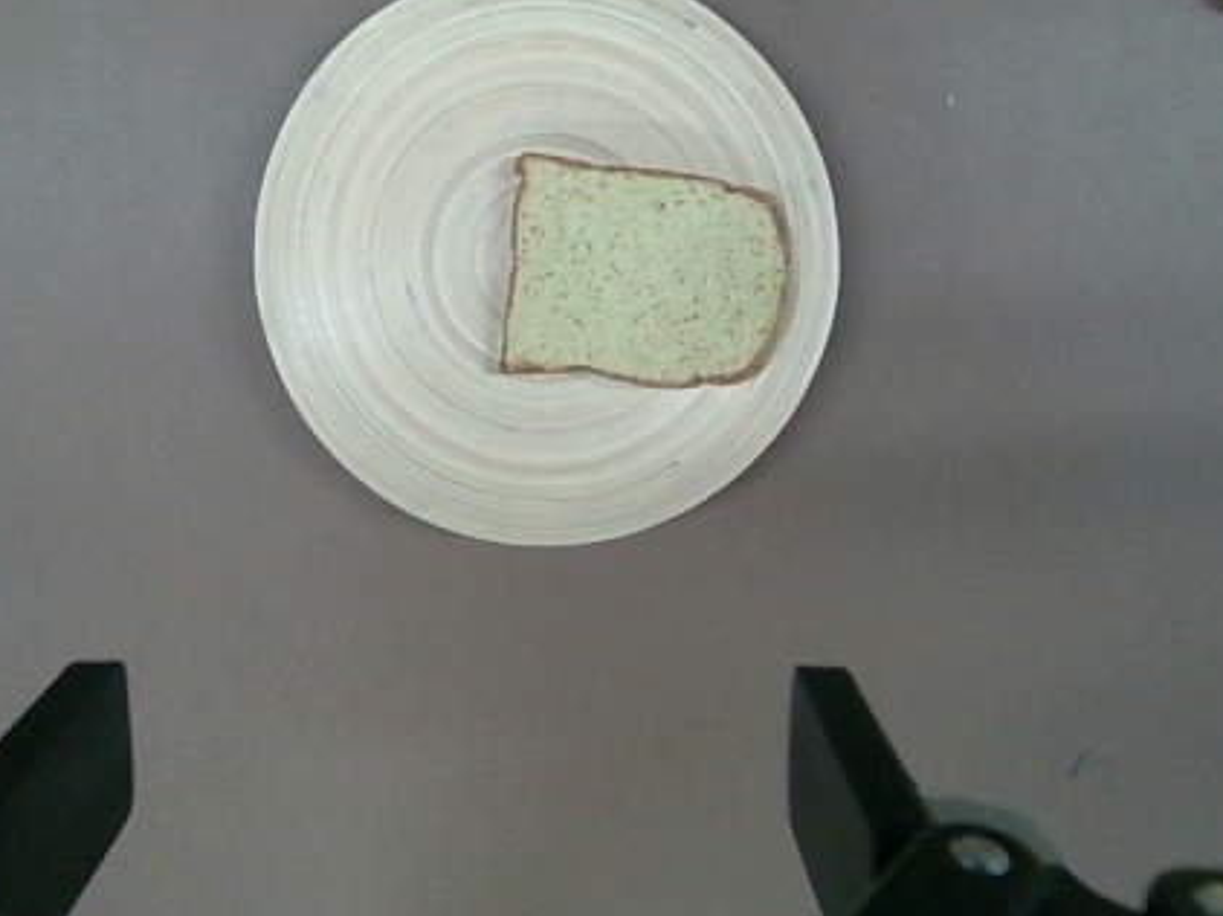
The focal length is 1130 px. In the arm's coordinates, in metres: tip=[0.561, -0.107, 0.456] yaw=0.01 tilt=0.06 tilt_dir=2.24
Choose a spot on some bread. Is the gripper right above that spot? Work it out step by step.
Bread: pixel (647, 273)
Going straight down, the gripper lands at: (546, 391)
Error right in the picture ≈ 0.055 m
Error up in the picture ≈ 0.062 m
Picture right, in the arm's axes = (cos(yaw), sin(yaw)) = (cos(0.01), sin(0.01)) = (1.000, 0.010)
Picture up, in the arm's axes = (-sin(yaw), cos(yaw)) = (-0.010, 1.000)
Move = error right · picture right + error up · picture up = 0.055 · (1.000, 0.010) + 0.062 · (-0.010, 1.000) = (0.054, 0.063) m
Goal = tip + move = (0.561, -0.107) + (0.054, 0.063) = (0.615, -0.044) m
Length of the move = √(0.054² + 0.063²) = 0.083 m
Lined up (within 0.02 m)? 0.083 ≥ 0.02, so no
